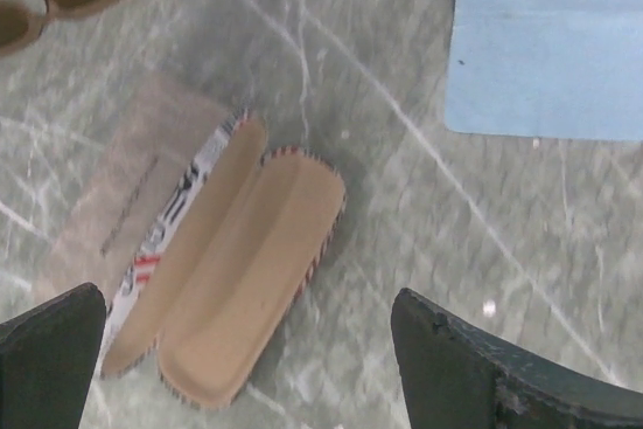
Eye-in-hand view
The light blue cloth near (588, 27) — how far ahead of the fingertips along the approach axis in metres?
It's 0.193 meters.
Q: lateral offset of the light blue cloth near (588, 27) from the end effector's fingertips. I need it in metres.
For the light blue cloth near (588, 27): 0.189 meters right.
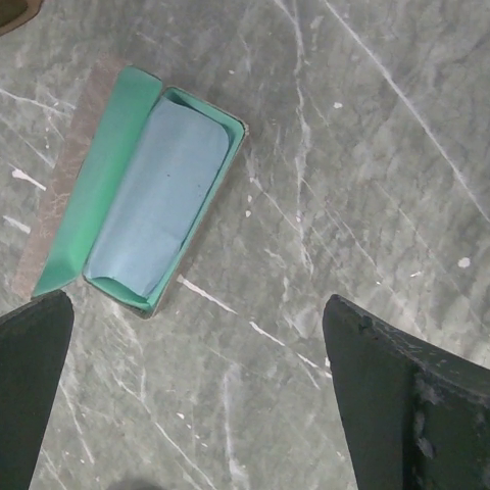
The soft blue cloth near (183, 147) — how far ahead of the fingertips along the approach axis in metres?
It's 0.171 meters.
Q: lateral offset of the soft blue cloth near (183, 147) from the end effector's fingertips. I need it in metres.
For the soft blue cloth near (183, 147): 0.017 meters left.
